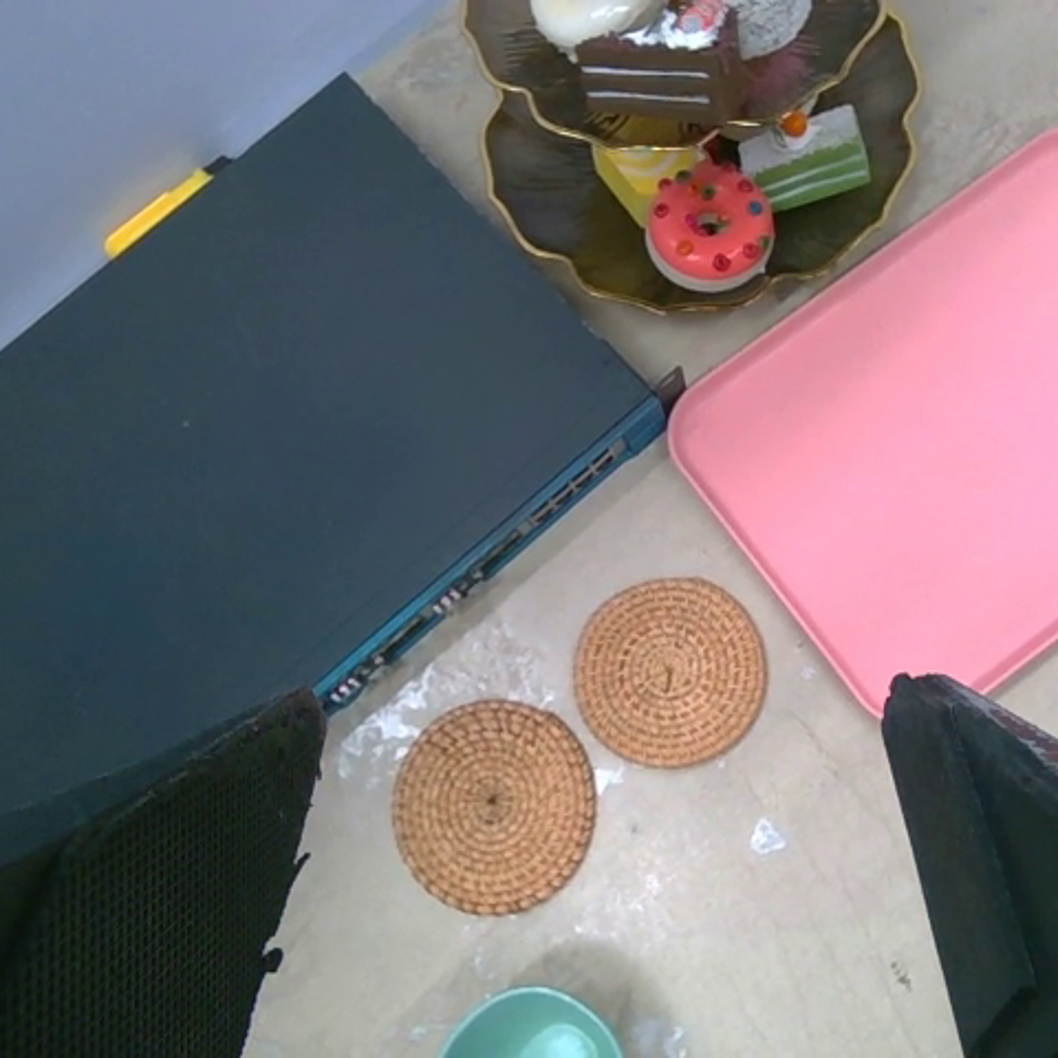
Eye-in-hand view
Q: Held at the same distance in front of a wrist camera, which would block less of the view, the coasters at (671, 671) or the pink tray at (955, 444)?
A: The coasters.
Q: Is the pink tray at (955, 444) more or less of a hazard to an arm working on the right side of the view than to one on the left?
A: More.
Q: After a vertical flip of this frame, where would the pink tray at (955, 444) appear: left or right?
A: Right.
